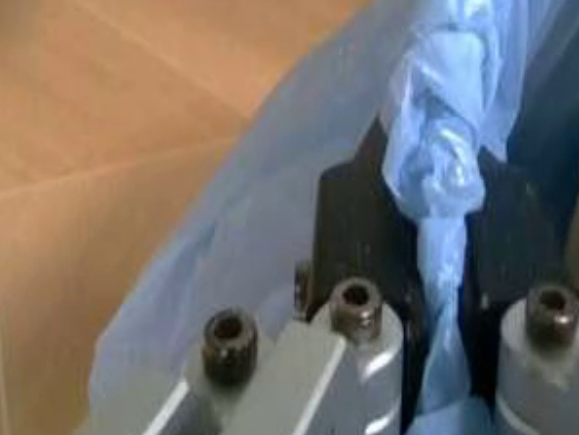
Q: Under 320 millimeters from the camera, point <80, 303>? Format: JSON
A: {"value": false}
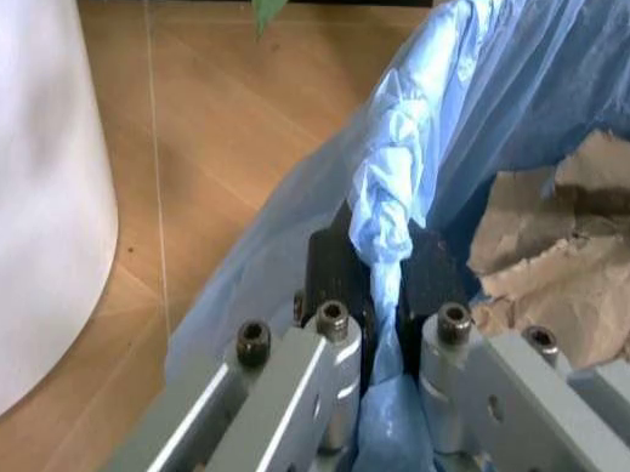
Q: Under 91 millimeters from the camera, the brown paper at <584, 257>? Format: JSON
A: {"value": false}
